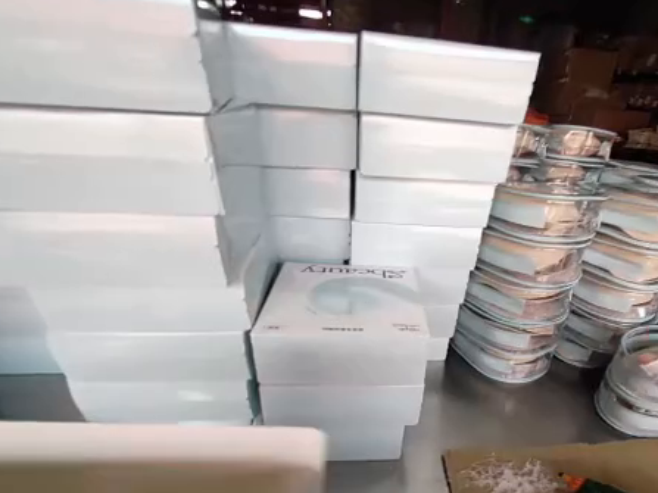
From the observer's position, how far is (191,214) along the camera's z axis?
29.6cm

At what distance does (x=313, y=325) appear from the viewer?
1.245ft

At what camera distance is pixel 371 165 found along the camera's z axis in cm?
45.7

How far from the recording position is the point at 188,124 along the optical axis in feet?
0.885

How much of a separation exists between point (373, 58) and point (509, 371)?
469mm

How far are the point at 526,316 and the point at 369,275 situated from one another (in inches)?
7.78

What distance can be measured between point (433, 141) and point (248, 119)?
0.154 meters

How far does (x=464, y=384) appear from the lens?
0.616 metres

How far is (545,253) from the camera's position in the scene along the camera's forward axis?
0.469 metres

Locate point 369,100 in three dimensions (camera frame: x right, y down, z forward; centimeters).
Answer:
(3.7, -15.1, 40.9)

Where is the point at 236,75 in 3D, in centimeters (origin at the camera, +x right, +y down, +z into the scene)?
(-6.2, -16.5, 41.4)

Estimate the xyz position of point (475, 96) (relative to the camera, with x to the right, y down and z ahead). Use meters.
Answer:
(0.120, -0.159, 0.393)

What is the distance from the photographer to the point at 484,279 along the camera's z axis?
0.536 meters

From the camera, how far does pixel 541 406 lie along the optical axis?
22.37 inches

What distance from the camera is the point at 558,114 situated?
5.331m

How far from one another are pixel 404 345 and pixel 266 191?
0.237m
